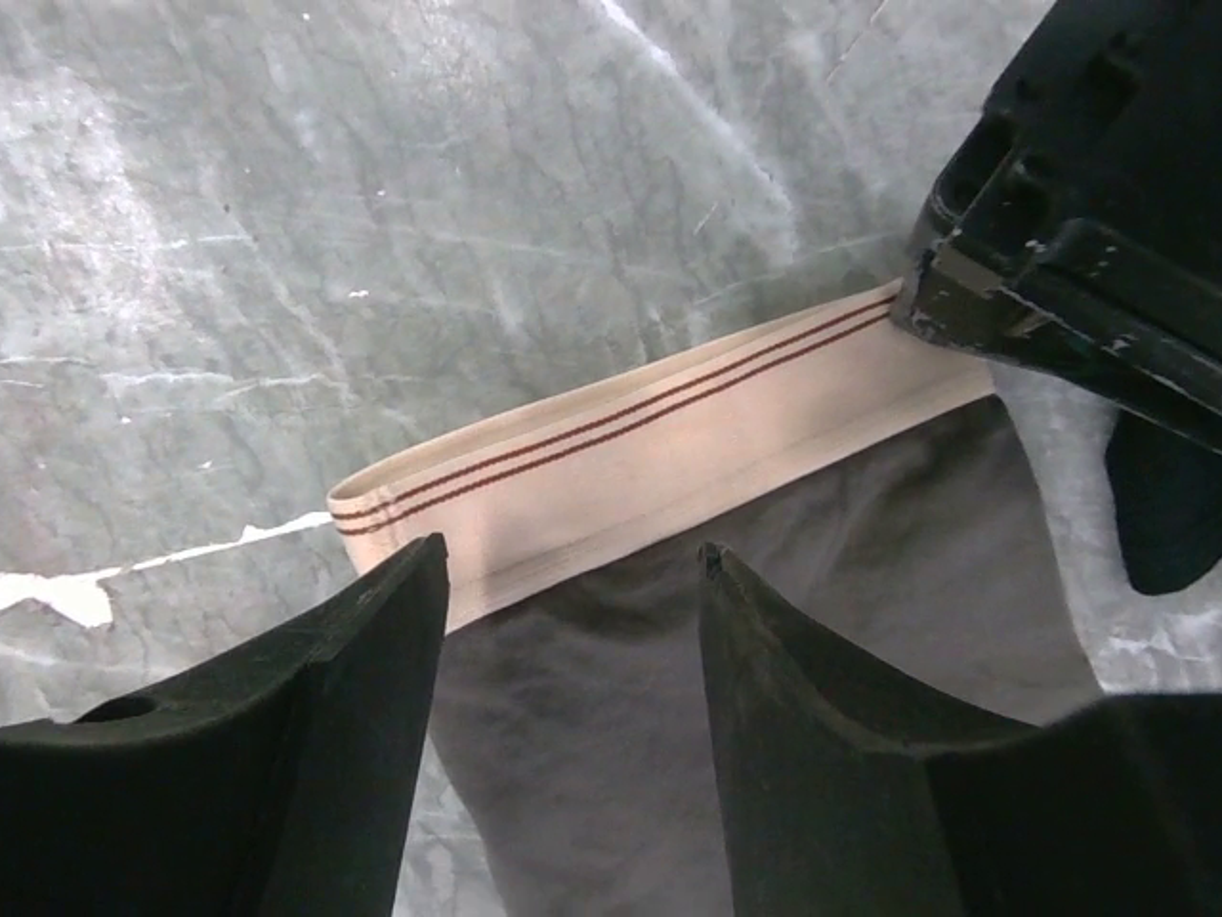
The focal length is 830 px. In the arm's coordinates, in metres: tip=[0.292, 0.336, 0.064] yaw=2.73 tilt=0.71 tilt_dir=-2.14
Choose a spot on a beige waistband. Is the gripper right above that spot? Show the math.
Beige waistband: pixel (598, 469)
Where the gripper would land: (550, 503)
Error right in the picture ≈ 0.012 m
Error up in the picture ≈ 0.007 m
Picture right, in the arm's axes = (cos(yaw), sin(yaw)) = (cos(2.73), sin(2.73)) = (-0.916, 0.400)
Picture up, in the arm's axes = (-sin(yaw), cos(yaw)) = (-0.400, -0.916)
Move = error right * picture right + error up * picture up = 0.012 * (-0.916, 0.400) + 0.007 * (-0.400, -0.916) = (-0.014, -0.002) m
Goal = tip + move = (0.292, 0.336) + (-0.014, -0.002) = (0.278, 0.334) m
Distance to move = sqrt((-0.014)^2 + (-0.002)^2) = 0.014 m
Lined up (within 0.02 m)? 0.014 < 0.02, so yes
